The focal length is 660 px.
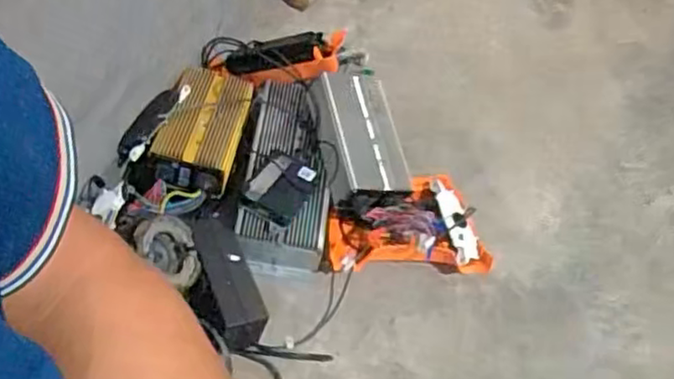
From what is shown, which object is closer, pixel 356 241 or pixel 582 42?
pixel 356 241

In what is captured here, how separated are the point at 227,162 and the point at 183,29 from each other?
0.756 feet

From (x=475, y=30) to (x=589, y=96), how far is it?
0.26 metres

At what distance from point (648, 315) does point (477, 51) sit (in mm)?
585

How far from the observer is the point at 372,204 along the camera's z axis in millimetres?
1013

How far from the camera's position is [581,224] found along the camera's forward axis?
45.59 inches

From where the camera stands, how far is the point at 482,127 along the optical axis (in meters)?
1.25

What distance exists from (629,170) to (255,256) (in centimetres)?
68.9

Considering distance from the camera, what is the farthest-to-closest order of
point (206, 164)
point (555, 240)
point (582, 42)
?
point (582, 42) > point (555, 240) > point (206, 164)

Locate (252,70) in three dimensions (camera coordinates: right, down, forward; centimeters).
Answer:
(-14.8, -20.8, 113.7)

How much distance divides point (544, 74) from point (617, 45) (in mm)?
166

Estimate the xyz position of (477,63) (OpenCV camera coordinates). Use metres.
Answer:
(0.275, -0.250, 1.334)

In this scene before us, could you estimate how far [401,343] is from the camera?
3.278ft

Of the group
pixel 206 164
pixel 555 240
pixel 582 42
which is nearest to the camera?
pixel 206 164

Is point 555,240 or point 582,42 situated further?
point 582,42

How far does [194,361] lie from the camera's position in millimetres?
300

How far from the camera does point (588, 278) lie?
1104 mm

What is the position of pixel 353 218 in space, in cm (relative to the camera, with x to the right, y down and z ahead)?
(2.3, 4.5, 102.1)

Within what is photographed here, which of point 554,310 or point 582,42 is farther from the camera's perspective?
point 582,42

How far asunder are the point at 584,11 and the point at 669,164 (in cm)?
37.9

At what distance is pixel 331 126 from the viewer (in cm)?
106.2

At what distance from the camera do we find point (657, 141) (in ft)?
4.15

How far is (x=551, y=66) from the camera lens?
4.390 feet
